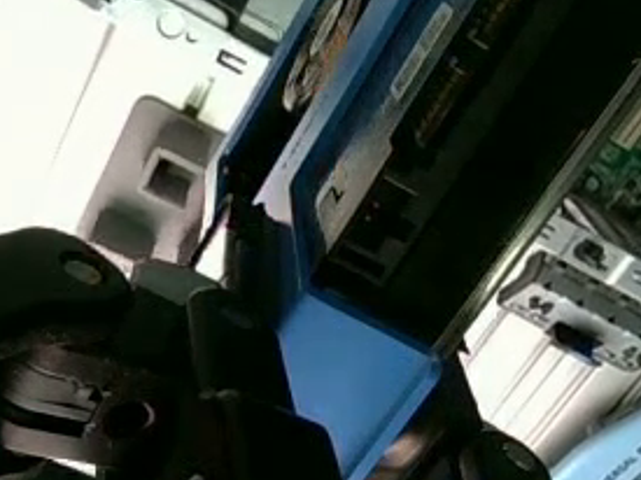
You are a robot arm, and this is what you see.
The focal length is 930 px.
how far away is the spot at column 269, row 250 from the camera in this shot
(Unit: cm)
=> approximately 14.9 centimetres
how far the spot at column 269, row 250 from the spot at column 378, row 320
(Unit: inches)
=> approximately 1.0 inches
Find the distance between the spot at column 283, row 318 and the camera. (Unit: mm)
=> approximately 130 millimetres
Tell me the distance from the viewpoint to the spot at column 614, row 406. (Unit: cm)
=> approximately 64.9 centimetres
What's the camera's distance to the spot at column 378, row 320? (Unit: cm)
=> approximately 13.2 centimetres
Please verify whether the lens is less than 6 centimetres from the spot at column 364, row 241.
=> no
